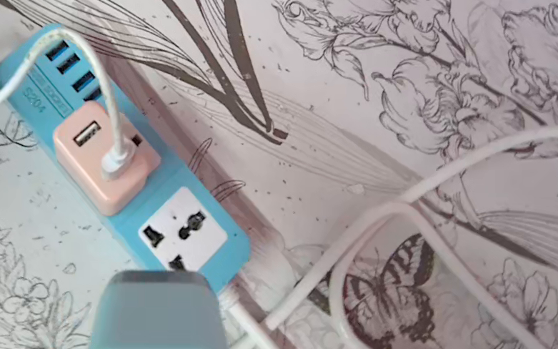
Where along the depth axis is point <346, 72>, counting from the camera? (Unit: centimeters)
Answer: 32.6
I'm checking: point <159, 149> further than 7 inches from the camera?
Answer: Yes.
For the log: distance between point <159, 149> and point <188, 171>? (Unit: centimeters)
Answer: 1.8
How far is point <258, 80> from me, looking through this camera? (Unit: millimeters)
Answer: 304
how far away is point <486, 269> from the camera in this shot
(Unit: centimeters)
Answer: 33.2
